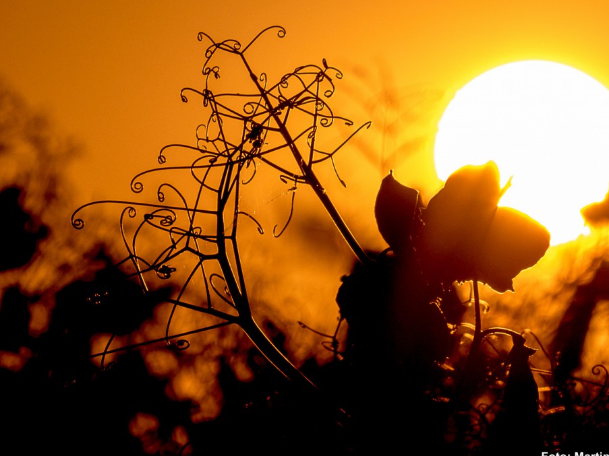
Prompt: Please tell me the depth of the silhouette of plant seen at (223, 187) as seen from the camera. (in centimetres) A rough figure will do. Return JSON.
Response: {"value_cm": 25}

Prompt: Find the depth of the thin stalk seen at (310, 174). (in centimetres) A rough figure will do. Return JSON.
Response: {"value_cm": 25}

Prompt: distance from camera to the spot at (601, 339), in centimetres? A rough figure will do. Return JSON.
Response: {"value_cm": 34}

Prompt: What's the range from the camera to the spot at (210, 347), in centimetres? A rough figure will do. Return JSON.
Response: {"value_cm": 36}

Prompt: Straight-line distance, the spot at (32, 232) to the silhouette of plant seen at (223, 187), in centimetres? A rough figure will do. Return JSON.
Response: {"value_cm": 12}

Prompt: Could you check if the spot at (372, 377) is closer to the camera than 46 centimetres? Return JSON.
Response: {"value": true}

